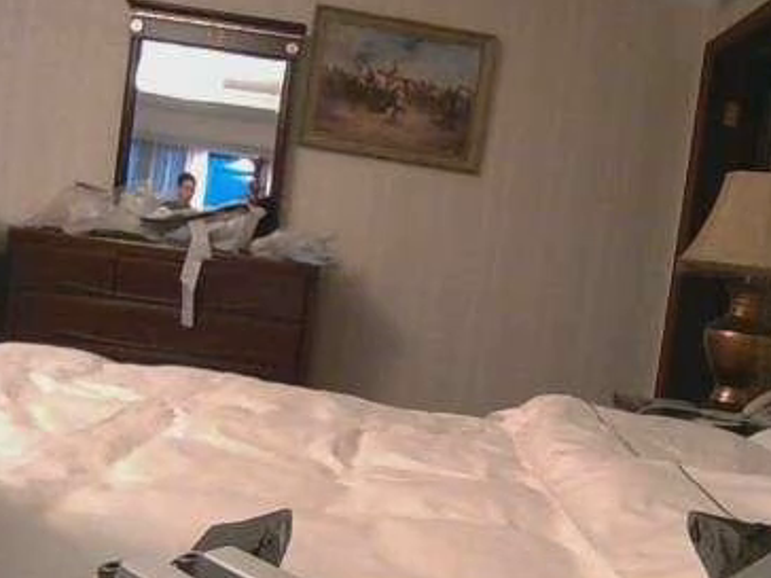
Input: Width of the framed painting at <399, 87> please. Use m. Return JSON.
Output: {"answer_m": 0.80}
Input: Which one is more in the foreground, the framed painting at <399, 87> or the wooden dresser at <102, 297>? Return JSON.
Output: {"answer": "wooden dresser"}
